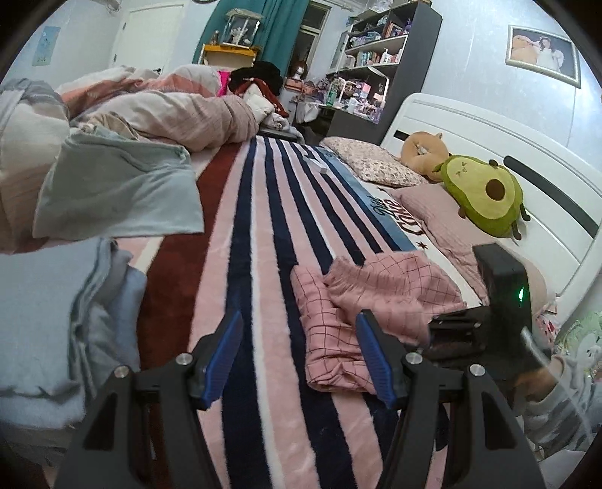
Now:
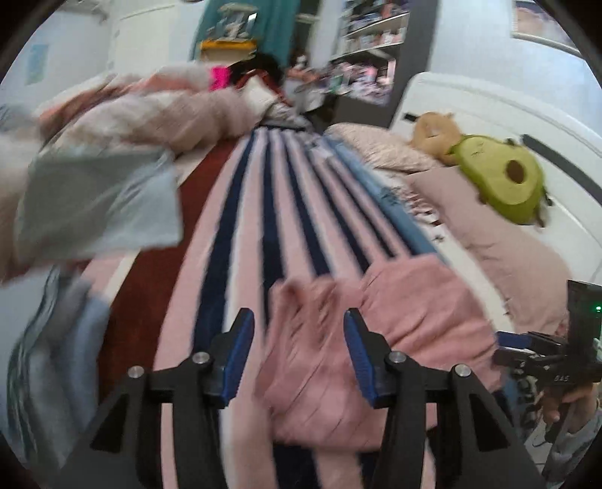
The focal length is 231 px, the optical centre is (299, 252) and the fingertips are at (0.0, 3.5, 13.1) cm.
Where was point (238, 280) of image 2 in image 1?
[258, 268]
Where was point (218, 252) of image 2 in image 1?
[237, 243]
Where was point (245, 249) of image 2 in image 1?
[260, 242]
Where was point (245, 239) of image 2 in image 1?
[259, 234]
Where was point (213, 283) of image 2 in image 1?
[237, 268]
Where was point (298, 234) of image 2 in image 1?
[303, 233]
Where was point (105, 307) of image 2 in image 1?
[142, 282]
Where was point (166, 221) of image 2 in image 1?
[190, 212]
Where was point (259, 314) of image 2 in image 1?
[280, 299]
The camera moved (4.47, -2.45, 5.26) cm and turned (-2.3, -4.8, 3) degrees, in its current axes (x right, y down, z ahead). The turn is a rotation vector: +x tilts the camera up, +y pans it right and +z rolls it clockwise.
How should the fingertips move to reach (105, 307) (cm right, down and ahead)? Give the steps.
Same point in image 1: (142, 282)
Lens distortion: too large to triangulate
Depth by eye: about 16.1 cm
Right of the camera: about -19.0 cm
Down from the camera: about 5.3 cm
Offset = (right, down, depth) - fingertips = (-19.0, 5.3, 16.1) - (0.0, 3.5, 13.1) = (-19.0, 1.8, 3.0) cm
Would the fingertips close on that exact spot? no
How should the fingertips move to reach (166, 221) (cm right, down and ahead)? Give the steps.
Same point in image 1: (190, 212)
Lens distortion: too large to triangulate
Depth by eye: about 29.8 cm
Right of the camera: about -19.6 cm
Down from the camera: about -4.6 cm
Offset = (right, down, depth) - fingertips = (-19.6, -4.6, 29.8) - (0.0, 3.5, 13.1) = (-19.6, -8.1, 16.7) cm
Would the fingertips close on that exact spot? no
